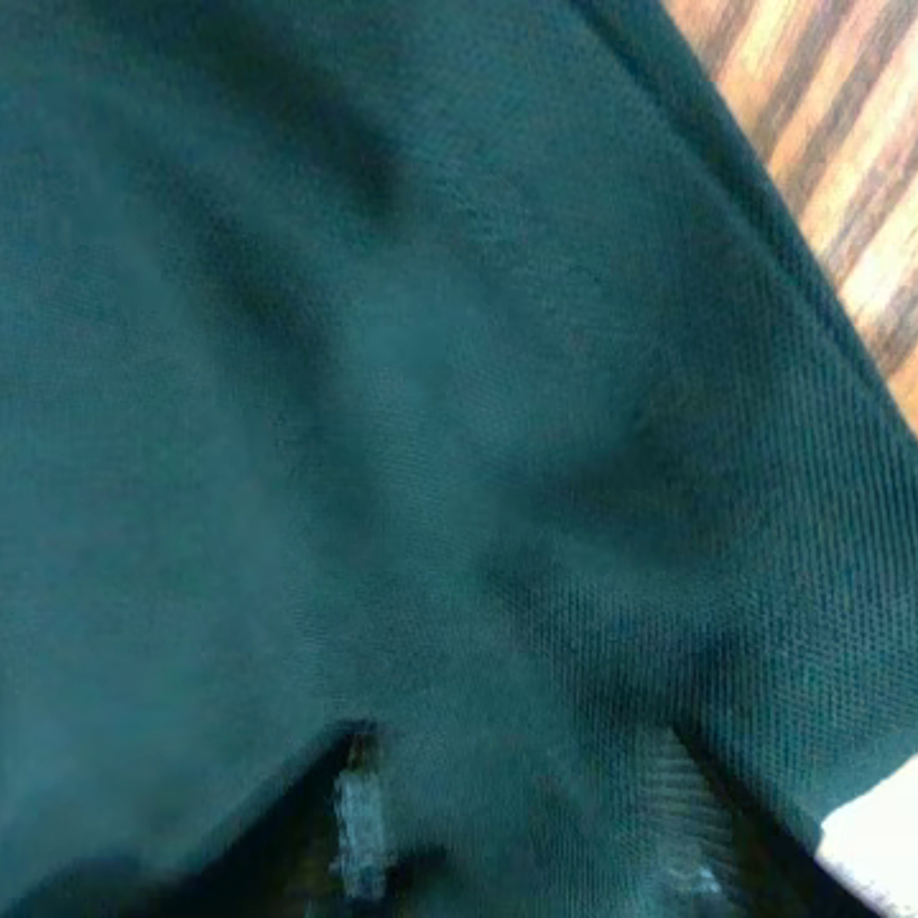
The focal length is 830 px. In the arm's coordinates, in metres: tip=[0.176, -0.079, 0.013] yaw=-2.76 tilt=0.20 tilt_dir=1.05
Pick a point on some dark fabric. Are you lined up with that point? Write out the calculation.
Dark fabric: at (304, 399)
Spot straight below the gripper: (542, 644)
Error right in the picture: about -0.030 m
Error up in the picture: about 0.032 m
Picture right, in the arm's axes = (cos(yaw), sin(yaw)) = (cos(-2.76), sin(-2.76)) = (-0.928, -0.372)
Picture up, in the arm's axes = (-sin(yaw), cos(yaw)) = (0.372, -0.928)
Move = error right * picture right + error up * picture up = -0.030 * (-0.928, -0.372) + 0.032 * (0.372, -0.928) = (0.040, -0.019) m
Target = tip + move = (0.176, -0.079) + (0.040, -0.019) = (0.216, -0.098) m
Length of the move = sqrt(0.040^2 + (-0.019)^2) = 0.044 m
Lined up (within 0.02 m)? 0.044 >= 0.02, so no
